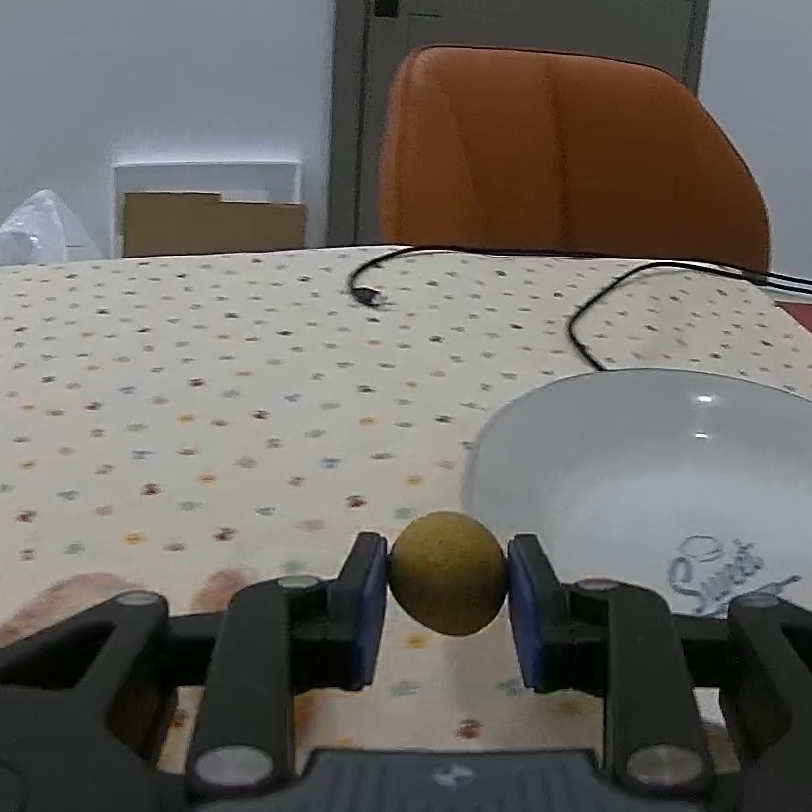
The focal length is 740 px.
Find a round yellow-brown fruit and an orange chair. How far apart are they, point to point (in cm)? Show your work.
Round yellow-brown fruit: pixel (448, 572), depth: about 13.2 cm
Orange chair: pixel (557, 153), depth: about 72.3 cm
Difference in the image plane: about 28.7 cm
Depth difference = 72.3 - 13.2 = 59.1 cm
Straight-line distance = sqrt(difference in the image plane^2 + depth difference^2) = sqrt(28.7^2 + 59.1^2) = 65.7 cm
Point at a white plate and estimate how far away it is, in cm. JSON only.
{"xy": [714, 479], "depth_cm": 30.9}
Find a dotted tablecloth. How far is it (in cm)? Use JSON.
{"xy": [63, 409], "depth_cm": 33.2}
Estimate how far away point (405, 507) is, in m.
0.293
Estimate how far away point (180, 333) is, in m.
0.411
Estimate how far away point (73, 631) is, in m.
0.083
